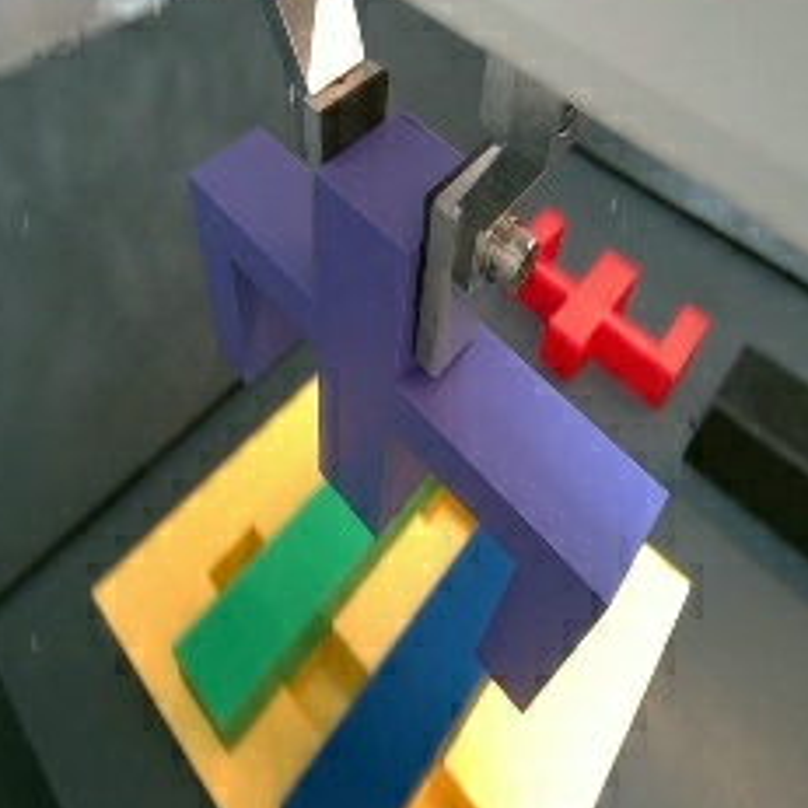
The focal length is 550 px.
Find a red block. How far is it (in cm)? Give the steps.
Position in the image: (585, 320)
Edges: (557, 373), (628, 265)
Size in the image = √((628 - 557)² + (373 - 265)²) = 129 px
Actual size ≈ 10.4 cm
Distance = focal length · actual size / size in the image = 550 · 10.4 / 129 = 44.3 cm
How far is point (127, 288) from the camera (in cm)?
37.5
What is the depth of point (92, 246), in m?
0.363
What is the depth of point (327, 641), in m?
0.291
